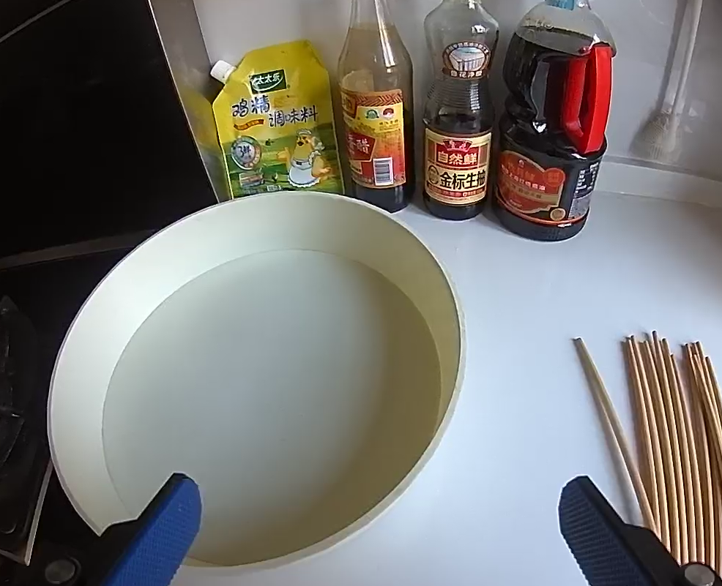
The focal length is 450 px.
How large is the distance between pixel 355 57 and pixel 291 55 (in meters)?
0.09

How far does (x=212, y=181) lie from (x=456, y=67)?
260 millimetres

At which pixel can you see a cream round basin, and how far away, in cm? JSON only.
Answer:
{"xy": [264, 375], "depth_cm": 31.6}

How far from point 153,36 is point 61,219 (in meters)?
0.28

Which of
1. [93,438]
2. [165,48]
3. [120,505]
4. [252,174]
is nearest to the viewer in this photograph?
[120,505]

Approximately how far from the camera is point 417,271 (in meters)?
0.32

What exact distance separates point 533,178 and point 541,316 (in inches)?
4.82

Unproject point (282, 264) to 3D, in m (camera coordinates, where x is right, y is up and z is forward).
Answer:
(-0.068, 0.026, 0.387)

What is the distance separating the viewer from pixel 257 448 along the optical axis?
0.28 meters

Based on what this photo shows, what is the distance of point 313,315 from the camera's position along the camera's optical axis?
1.141ft

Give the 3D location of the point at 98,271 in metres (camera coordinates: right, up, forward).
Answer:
(-0.308, 0.034, 0.464)

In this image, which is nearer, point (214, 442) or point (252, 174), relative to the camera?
point (214, 442)

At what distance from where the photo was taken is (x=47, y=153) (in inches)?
15.59

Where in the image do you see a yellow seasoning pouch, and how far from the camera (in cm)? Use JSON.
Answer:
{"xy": [276, 126], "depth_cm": 44.3}

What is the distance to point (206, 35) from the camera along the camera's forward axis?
1.266 ft

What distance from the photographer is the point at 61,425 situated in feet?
0.82

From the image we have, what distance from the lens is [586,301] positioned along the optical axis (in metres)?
0.36

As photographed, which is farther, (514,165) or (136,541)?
(514,165)

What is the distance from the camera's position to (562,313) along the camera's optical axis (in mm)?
354

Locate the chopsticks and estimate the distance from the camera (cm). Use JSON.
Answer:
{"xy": [674, 441], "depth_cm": 26.1}
